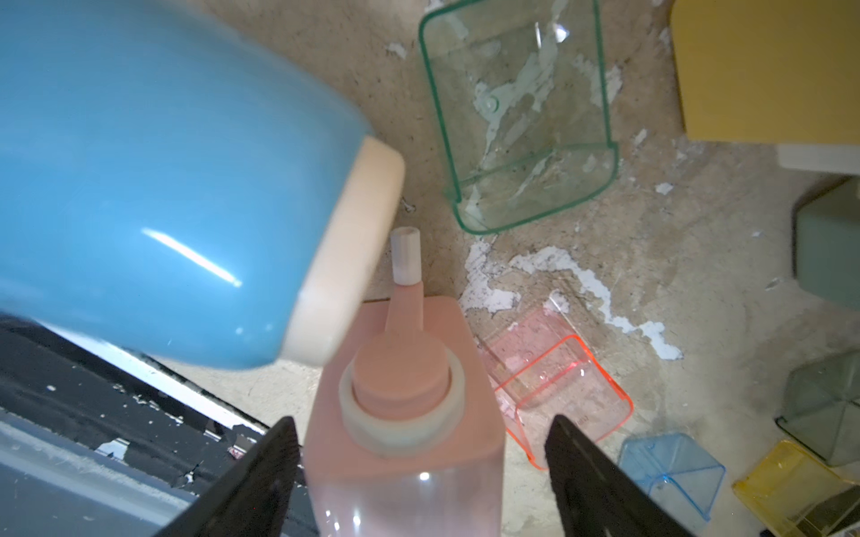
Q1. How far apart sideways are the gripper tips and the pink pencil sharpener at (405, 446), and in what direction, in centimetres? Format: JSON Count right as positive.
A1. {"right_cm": -0.5}

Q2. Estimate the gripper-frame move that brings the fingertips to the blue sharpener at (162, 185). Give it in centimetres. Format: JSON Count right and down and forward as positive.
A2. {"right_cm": -3.2, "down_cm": -7.9, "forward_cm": -2.6}

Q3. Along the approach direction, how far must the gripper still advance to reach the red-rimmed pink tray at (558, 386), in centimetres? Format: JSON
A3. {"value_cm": 6.5}

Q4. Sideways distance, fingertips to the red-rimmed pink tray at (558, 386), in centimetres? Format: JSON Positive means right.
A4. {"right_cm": 7.7}

